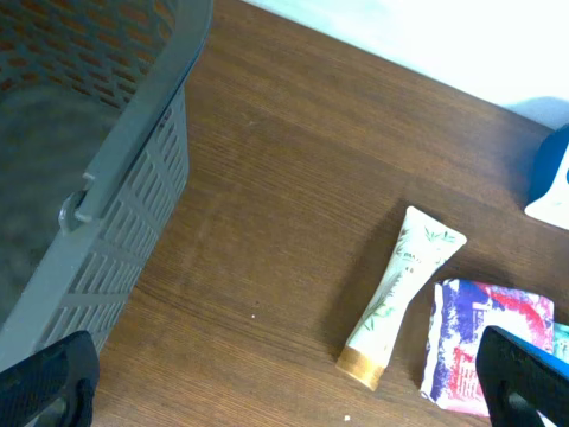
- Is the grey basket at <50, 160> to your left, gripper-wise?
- yep
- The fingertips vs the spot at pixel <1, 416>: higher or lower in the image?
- The fingertips are higher in the image.
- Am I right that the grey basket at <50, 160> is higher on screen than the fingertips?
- Yep.
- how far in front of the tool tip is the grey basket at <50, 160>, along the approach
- 33.6 cm along the approach axis.
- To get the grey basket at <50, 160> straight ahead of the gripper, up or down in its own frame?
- Move down.
